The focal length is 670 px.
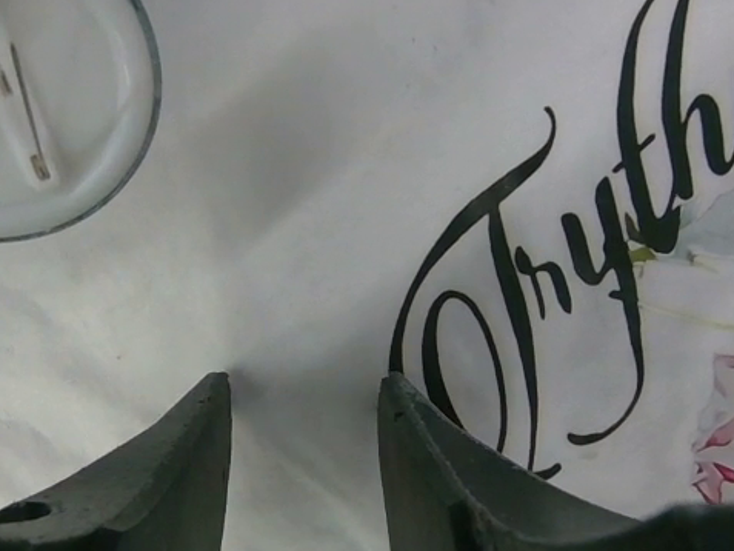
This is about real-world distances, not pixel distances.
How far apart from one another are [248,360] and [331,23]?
0.250ft

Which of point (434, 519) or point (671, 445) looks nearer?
point (434, 519)

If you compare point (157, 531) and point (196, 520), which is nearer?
point (157, 531)

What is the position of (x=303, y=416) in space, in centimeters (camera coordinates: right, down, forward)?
(-1.5, 3.2, 15.1)

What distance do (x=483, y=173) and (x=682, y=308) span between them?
5.2 cm

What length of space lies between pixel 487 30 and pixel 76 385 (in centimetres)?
12.1

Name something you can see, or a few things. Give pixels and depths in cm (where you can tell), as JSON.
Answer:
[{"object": "black script lettering", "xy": [636, 171], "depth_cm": 14.8}, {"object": "slim metal pin", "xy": [28, 114]}]

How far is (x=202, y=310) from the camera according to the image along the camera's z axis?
0.489 ft

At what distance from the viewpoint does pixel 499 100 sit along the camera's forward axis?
147 millimetres

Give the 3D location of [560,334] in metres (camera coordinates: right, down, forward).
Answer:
(0.042, 0.013, 0.150)

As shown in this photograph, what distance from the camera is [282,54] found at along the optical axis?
146 mm

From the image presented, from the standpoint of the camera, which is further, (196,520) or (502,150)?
(502,150)

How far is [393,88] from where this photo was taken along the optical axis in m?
0.15

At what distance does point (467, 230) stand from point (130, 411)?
0.287 ft

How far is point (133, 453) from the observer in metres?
0.09

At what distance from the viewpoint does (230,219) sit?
148 mm

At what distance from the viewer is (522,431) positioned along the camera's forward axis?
151 millimetres

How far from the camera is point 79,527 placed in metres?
0.06
